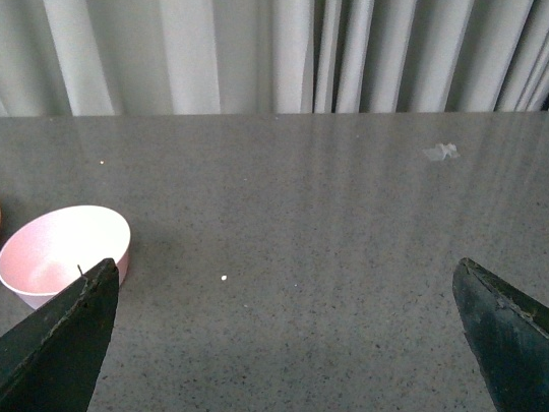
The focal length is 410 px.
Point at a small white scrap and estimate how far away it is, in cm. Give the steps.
Pixel: (440, 151)
Edge pixels: (423, 152), (456, 152)
Span in the image = 456 − 423 = 33 px
Physical span ≈ 5.3 cm
Distance from the camera = focal length × physical span / span in the image = 410 × 5.3 / 33 = 65.8 cm
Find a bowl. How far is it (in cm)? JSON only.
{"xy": [56, 247], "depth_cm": 42.8}
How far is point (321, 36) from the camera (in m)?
0.65
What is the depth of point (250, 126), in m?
0.71
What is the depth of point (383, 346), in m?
0.34
